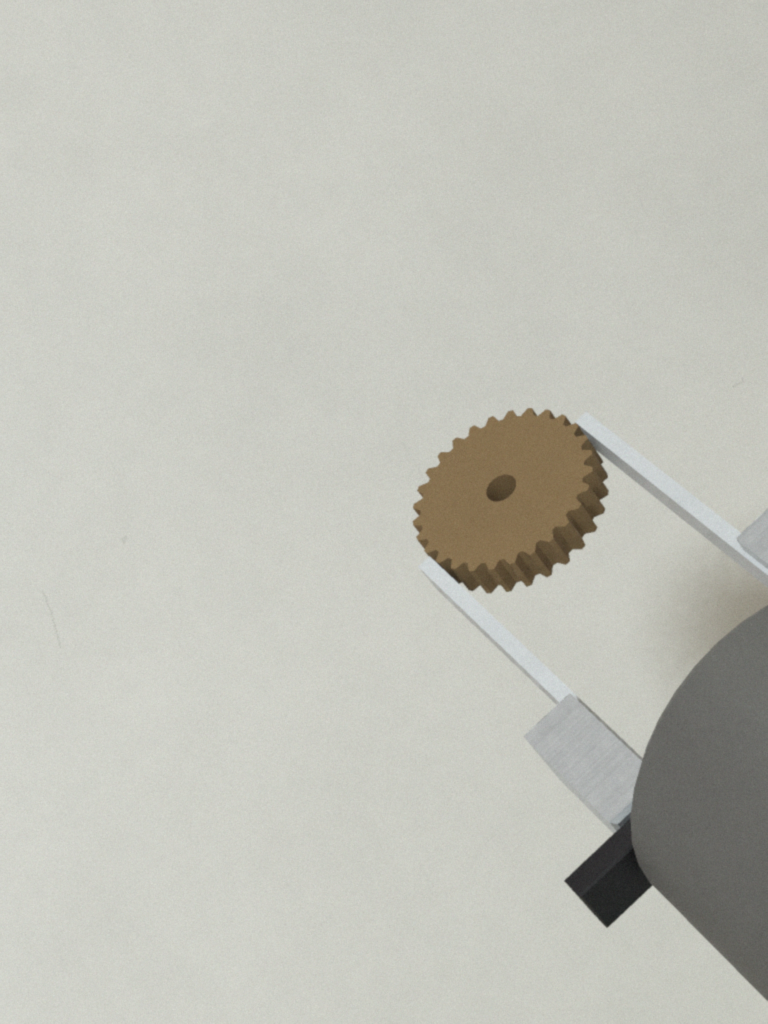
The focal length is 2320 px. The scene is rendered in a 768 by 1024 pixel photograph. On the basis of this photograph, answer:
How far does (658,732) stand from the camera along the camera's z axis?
1.468ft

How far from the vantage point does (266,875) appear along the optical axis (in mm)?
681

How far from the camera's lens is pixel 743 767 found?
16.94 inches

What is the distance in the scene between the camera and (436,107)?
2.475 ft

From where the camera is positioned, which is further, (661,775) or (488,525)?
(488,525)

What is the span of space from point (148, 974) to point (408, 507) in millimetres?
162

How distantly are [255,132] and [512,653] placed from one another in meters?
0.285

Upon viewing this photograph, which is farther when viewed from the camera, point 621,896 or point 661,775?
point 621,896

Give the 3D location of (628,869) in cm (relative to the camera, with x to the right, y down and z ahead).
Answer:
(5.0, 7.3, 47.1)

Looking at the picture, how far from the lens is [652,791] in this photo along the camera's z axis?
1.472 ft

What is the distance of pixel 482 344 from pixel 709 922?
32.0 cm

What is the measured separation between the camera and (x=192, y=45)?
2.468ft

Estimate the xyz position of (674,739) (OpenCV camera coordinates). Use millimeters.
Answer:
(56, 44, 444)

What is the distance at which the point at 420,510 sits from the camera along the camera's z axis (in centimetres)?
55.6

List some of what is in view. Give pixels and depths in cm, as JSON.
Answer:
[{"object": "gear", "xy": [511, 500], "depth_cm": 54.4}]

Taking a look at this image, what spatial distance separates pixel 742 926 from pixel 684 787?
0.092ft

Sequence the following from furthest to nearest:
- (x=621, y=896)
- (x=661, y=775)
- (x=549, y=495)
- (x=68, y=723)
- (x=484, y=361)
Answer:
(x=484, y=361), (x=68, y=723), (x=549, y=495), (x=621, y=896), (x=661, y=775)

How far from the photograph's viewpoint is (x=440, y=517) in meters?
0.552
